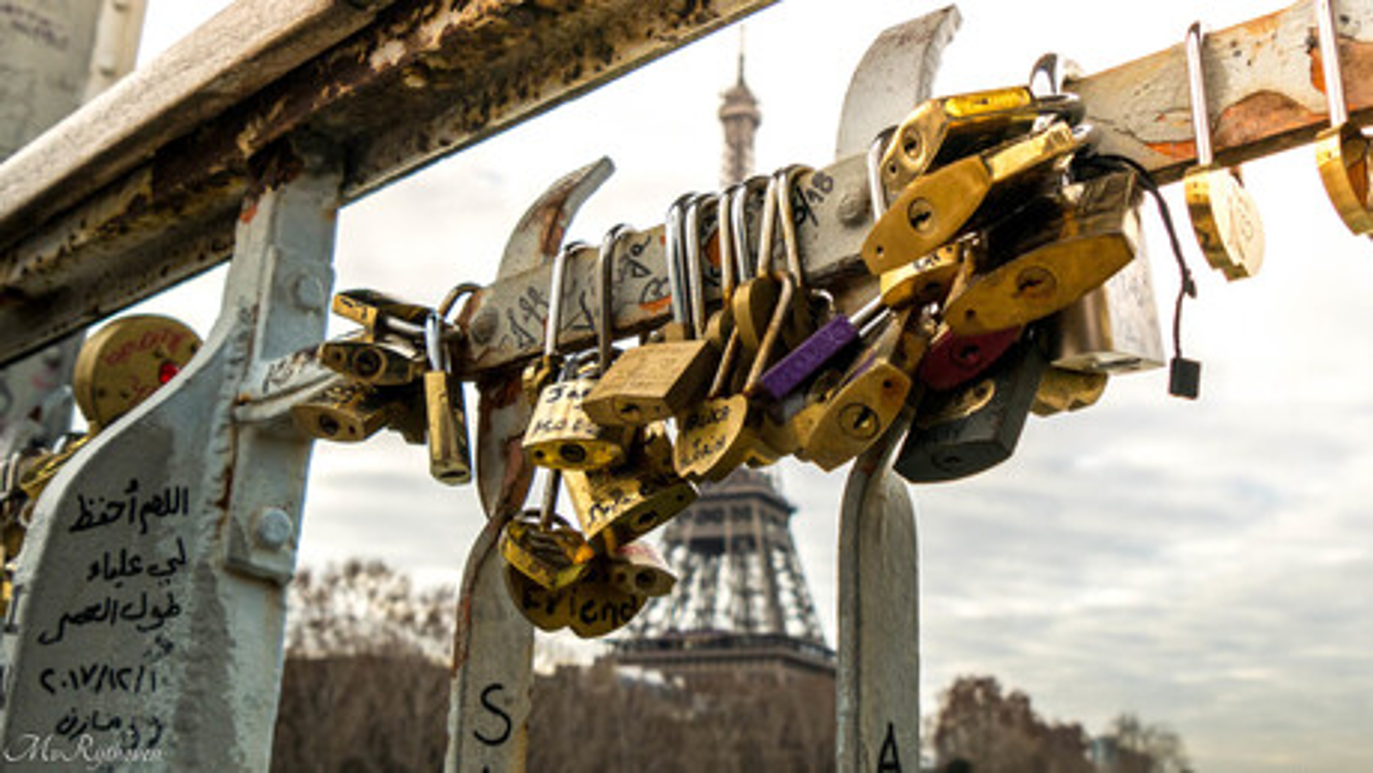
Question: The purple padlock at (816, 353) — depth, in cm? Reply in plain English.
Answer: The camera is separated from the purple padlock at (816, 353) by 61.9 centimeters.

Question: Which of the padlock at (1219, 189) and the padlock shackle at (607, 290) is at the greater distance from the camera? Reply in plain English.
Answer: Between the padlock at (1219, 189) and the padlock shackle at (607, 290), the object deeper in the scene is the padlock shackle.

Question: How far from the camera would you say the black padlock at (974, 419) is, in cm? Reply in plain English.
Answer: The black padlock at (974, 419) is at a depth of 60.0 centimeters.

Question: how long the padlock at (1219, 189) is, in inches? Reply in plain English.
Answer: The longest side of the padlock at (1219, 189) is approximately 2.9 inches.

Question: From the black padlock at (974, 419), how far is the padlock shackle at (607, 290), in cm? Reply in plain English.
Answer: Between the black padlock at (974, 419) and the padlock shackle at (607, 290), the distance is 19.4 centimeters.

